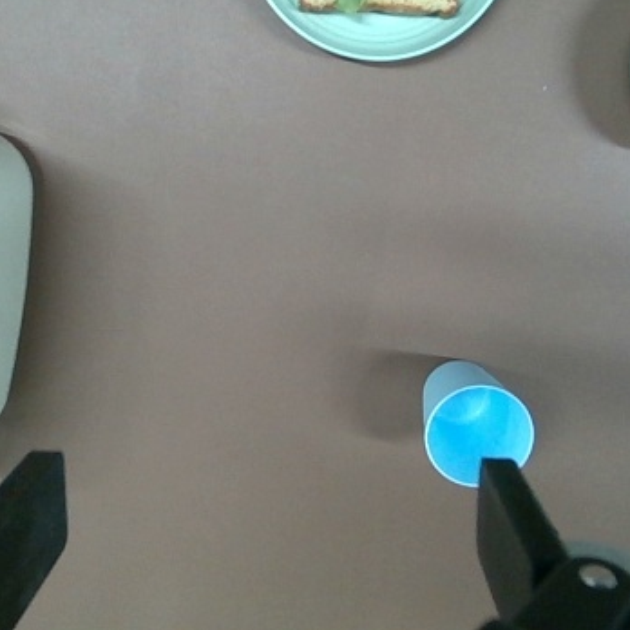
How far to go forward till I'm level with the cup at <475, 420>?
38.5 cm

Checking alignment with the cup at <475, 420>: does the arm go left or right?
Right

